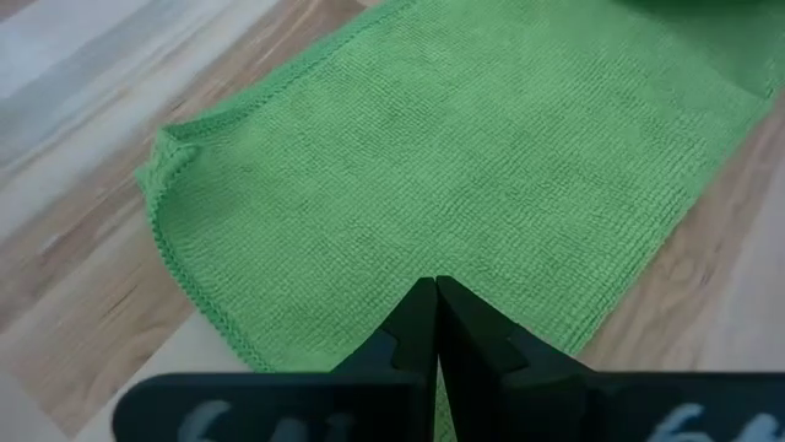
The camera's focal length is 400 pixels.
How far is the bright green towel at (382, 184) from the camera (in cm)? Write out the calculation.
Physical size: about 20.3 cm
Edge pixels: (143, 190), (710, 177)
Size in pixels = sqrt((710 - 143)^2 + (190 - 177)^2) = 567 px
Depth = focal length * physical size / size in pixels = 400 * 20.3 / 567 = 14.3 cm
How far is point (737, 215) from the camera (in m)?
0.138
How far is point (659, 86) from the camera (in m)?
0.158
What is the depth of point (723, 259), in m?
0.131
